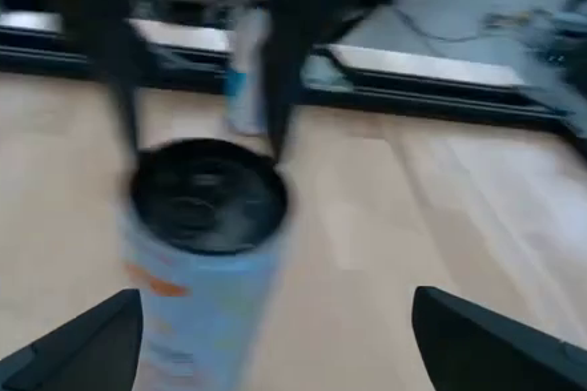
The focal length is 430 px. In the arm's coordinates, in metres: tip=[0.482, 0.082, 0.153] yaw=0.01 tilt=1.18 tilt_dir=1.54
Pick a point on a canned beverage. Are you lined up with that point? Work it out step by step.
Canned beverage: pixel (196, 193)
Going straight down, the gripper lands: below the picture
Gap right in the picture ~ -0.024 m
Gap up in the picture ~ 0.047 m
Picture right, in the arm's axes = (cos(yaw), sin(yaw)) = (cos(0.01), sin(0.01)) = (1.000, 0.010)
Picture up, in the arm's axes = (-sin(yaw), cos(yaw)) = (-0.010, 1.000)
Move = gap right * picture right + gap up * picture up = -0.024 * (1.000, 0.010) + 0.047 * (-0.010, 1.000) = (-0.024, 0.047) m
New position = tip + move = (0.482, 0.082) + (-0.024, 0.047) = (0.458, 0.129) m
Distance to move = sqrt((-0.024)**2 + 0.047**2) = 0.053 m
Lined up (within 0.02 m)? 0.053 >= 0.02, so no
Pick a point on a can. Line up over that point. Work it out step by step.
Can: pixel (242, 83)
Going straight down, the gripper lands: below the picture
Gap right in the picture ~ 0.005 m
Gap up in the picture ~ 0.326 m
Picture right, in the arm's axes = (cos(yaw), sin(yaw)) = (cos(0.01), sin(0.01)) = (1.000, 0.010)
Picture up, in the arm's axes = (-sin(yaw), cos(yaw)) = (-0.010, 1.000)
Move = gap right * picture right + gap up * picture up = 0.005 * (1.000, 0.010) + 0.326 * (-0.010, 1.000) = (0.002, 0.326) m
New position = tip + move = (0.482, 0.082) + (0.002, 0.326) = (0.484, 0.408) m
Distance to move = sqrt(0.002**2 + 0.326**2) = 0.326 m
Lined up before moving (within 0.02 m)? 0.326 >= 0.02, so no
